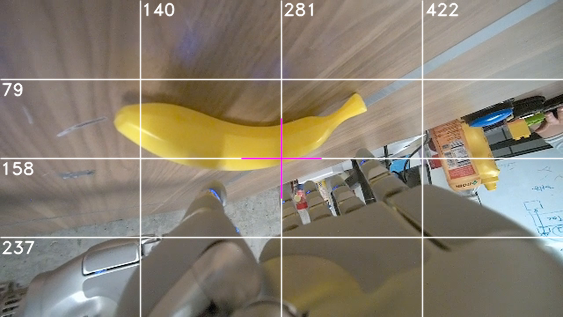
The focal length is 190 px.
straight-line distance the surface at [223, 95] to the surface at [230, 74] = 19 millimetres
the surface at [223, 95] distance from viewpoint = 131 millimetres
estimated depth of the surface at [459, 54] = 147 millimetres
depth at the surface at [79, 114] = 120 millimetres
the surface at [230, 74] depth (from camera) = 115 millimetres
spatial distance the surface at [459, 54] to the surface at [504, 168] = 1712 millimetres
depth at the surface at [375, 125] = 261 millimetres
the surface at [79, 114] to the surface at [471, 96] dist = 386 millimetres
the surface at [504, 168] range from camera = 1258 millimetres
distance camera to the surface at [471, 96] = 243 millimetres
